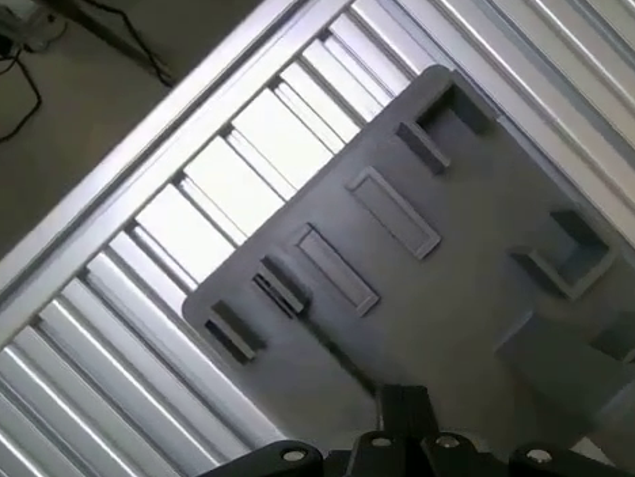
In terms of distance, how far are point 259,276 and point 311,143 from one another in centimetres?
8.5

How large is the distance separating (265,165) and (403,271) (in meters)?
0.102

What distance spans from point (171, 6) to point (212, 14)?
3.58 inches

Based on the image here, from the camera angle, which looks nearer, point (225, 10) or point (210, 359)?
point (210, 359)

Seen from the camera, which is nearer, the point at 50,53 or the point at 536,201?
the point at 536,201

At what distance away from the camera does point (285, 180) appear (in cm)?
31.6

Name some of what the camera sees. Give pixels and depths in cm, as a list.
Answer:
- gray tray (444, 258): 29.8 cm
- floor (8, 122): 122.9 cm

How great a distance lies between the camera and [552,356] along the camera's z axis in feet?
0.758

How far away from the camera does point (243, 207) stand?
1.037 ft

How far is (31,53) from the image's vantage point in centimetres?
122.3

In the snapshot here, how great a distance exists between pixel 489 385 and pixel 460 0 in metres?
0.224

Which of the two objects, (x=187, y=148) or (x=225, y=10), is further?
(x=225, y=10)

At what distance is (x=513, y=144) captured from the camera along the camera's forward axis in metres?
0.296

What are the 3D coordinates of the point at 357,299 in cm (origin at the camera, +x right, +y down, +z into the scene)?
(2.2, 3.4, 29.5)

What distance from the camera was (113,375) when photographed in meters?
0.324

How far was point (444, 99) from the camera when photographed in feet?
0.943

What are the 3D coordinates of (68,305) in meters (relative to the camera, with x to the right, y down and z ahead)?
(-0.147, 0.039, 0.327)

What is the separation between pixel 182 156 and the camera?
0.318 m
